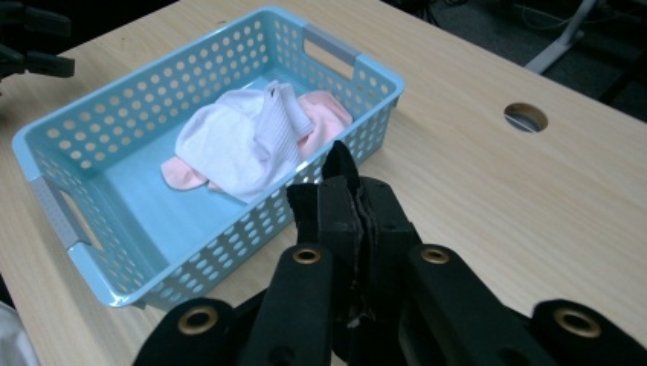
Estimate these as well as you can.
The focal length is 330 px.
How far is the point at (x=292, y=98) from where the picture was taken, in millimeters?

Roughly 372 mm.

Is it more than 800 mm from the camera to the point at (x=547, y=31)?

Yep

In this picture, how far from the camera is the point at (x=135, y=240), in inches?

Its depth is about 12.5 in.

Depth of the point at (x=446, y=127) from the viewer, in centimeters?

Estimated at 38.7 cm.

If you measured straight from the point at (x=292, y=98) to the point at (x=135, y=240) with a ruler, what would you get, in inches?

8.5 in

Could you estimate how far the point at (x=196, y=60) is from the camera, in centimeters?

36.4 cm, roughly.

